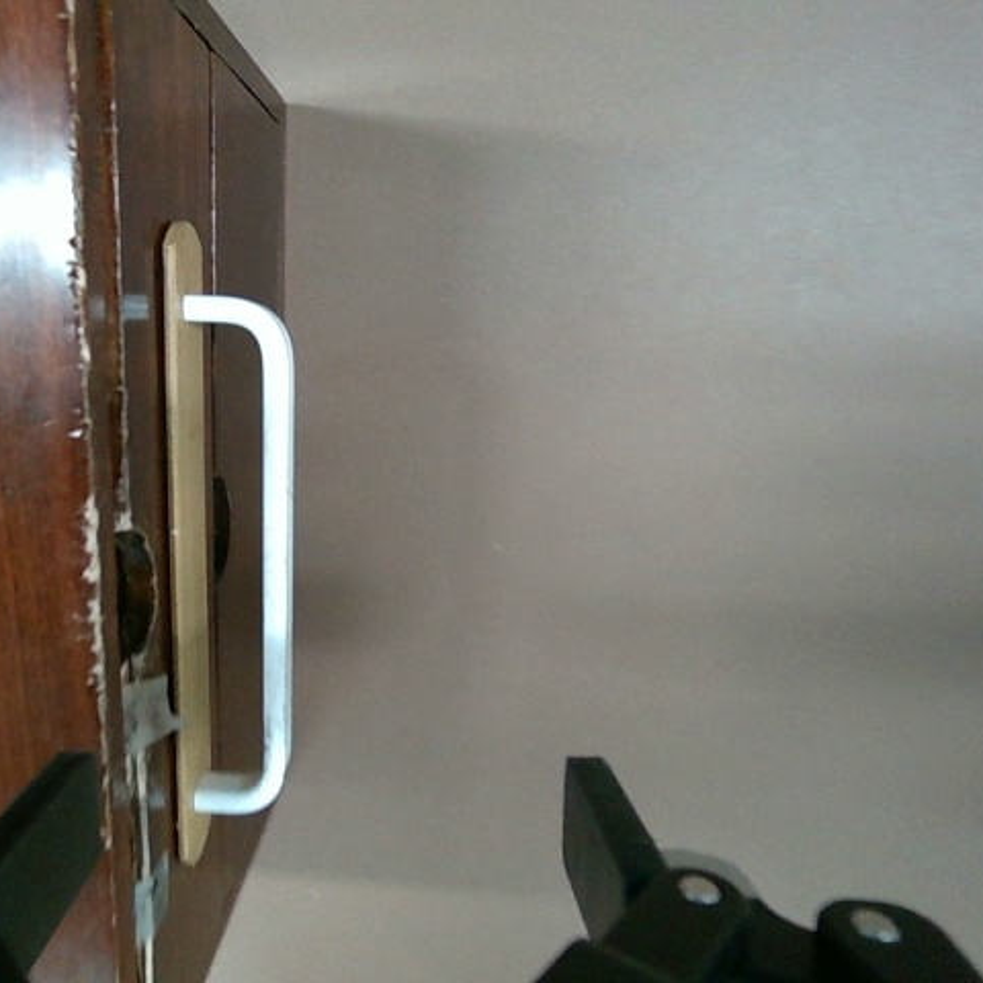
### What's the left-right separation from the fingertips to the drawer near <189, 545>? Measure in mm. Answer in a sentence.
Compared with the fingertips, the drawer near <189, 545> sits off to the side by 49 millimeters to the left.

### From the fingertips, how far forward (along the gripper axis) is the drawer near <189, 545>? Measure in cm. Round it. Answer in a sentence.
Counting only the direction the gripper points, the drawer near <189, 545> is ahead of the jaw tips by 8 centimeters.

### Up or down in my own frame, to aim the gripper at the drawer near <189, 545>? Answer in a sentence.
In the tool frame, the vertical direction toward the drawer near <189, 545> is up.

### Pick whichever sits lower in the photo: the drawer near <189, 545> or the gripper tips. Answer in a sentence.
The gripper tips are lower in the photo.

